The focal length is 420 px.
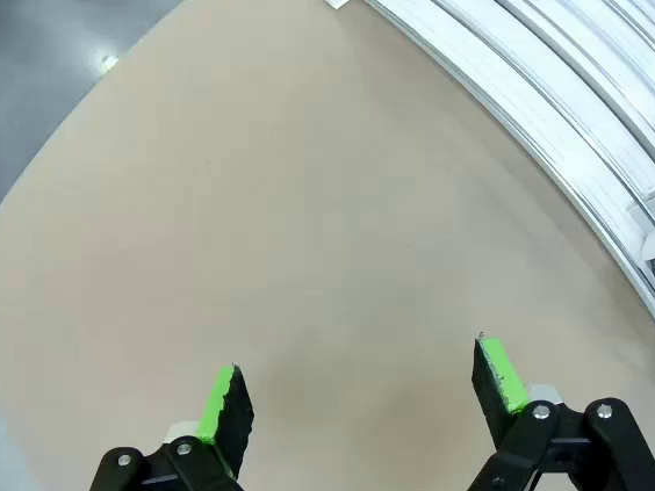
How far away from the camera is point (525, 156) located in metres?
0.234

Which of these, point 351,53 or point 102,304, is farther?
point 102,304

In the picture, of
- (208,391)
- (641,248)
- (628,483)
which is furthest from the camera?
(208,391)

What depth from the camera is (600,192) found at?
216 millimetres

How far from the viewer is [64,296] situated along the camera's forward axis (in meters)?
0.290

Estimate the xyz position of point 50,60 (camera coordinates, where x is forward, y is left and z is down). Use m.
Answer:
(1.483, 1.256, -0.832)

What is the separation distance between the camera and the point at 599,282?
21.9 cm

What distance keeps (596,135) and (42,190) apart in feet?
1.399

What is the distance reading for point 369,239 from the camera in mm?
248

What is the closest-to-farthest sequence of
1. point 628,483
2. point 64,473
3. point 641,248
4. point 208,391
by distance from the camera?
point 628,483
point 641,248
point 208,391
point 64,473

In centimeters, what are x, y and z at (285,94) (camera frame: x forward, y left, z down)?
(26.7, 2.8, -10.0)

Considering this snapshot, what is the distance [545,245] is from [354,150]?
0.130 metres

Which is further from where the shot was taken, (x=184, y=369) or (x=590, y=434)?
(x=184, y=369)

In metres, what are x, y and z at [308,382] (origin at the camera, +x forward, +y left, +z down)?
(0.247, 0.012, 0.084)

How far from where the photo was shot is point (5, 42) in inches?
63.30

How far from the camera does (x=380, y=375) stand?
9.44 inches

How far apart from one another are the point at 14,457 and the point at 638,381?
1.738ft

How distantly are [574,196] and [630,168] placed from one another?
0.157 ft

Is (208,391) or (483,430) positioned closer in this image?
(483,430)

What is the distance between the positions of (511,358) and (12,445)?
0.443 meters

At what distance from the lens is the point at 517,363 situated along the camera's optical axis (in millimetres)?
225

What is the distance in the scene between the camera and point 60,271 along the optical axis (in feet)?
0.961

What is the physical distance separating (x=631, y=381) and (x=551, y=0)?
0.263m
